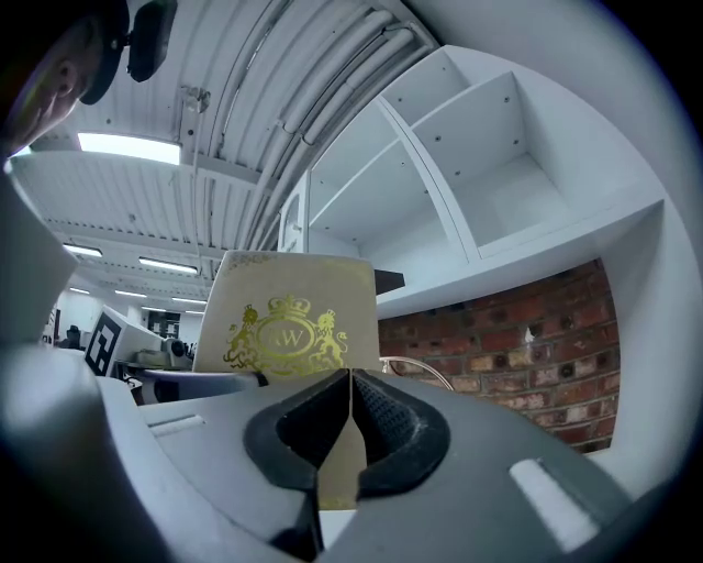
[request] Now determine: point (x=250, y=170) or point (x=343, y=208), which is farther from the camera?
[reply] Farther: point (x=250, y=170)
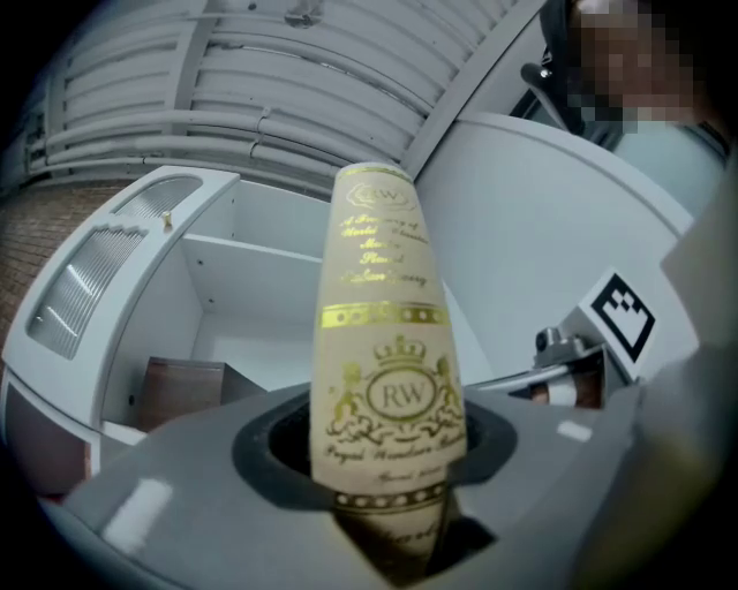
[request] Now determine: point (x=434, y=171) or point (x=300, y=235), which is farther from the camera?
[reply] Farther: point (x=434, y=171)
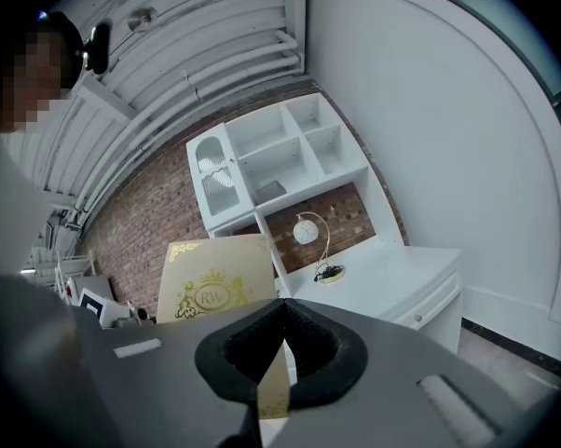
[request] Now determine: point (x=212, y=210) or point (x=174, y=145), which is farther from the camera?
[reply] Farther: point (x=174, y=145)
